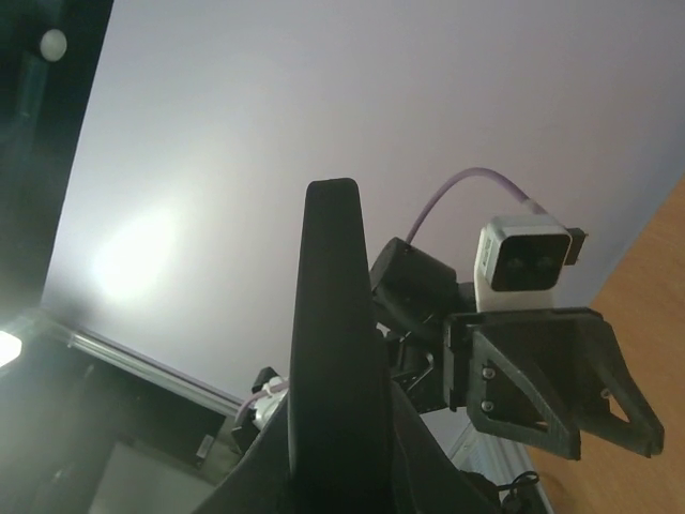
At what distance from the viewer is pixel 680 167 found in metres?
0.684

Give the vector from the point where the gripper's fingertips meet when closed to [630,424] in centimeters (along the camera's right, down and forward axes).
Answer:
(14.0, 4.9, 10.6)

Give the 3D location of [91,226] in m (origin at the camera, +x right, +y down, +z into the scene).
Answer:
(-0.470, -0.052, 0.792)

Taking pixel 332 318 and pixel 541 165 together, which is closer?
pixel 332 318

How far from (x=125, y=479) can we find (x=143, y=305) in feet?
9.770

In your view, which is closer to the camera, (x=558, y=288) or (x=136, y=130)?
(x=136, y=130)

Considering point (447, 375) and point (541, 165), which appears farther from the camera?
point (541, 165)

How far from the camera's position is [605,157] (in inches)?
27.31

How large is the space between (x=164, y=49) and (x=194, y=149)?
16.3cm

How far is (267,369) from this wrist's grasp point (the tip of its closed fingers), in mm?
457

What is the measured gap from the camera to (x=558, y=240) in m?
0.243

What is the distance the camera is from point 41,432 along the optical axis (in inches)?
113.94

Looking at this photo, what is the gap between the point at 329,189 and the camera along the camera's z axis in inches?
4.35

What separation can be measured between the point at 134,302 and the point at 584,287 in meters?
0.867

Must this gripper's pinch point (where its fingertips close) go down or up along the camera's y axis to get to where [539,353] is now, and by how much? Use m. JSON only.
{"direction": "down", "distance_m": 0.027}

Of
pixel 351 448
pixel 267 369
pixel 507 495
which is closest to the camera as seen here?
pixel 351 448

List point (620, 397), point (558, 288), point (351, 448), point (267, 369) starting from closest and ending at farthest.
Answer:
1. point (351, 448)
2. point (620, 397)
3. point (267, 369)
4. point (558, 288)

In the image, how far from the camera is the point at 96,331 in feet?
2.868

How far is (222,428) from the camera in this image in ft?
3.164

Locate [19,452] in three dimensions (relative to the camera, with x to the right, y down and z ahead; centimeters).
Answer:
(-224.1, 139.1, 292.0)

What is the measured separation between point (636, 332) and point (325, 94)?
22.92 inches

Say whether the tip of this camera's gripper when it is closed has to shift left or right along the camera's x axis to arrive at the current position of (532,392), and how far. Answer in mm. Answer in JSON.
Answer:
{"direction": "right", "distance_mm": 95}

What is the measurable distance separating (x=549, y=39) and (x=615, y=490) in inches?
25.05

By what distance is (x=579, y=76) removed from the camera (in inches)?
26.02

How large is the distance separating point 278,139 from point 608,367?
0.610 m

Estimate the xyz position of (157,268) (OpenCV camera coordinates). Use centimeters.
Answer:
(-35.2, 2.8, 81.3)

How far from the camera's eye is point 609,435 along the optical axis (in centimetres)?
21.7
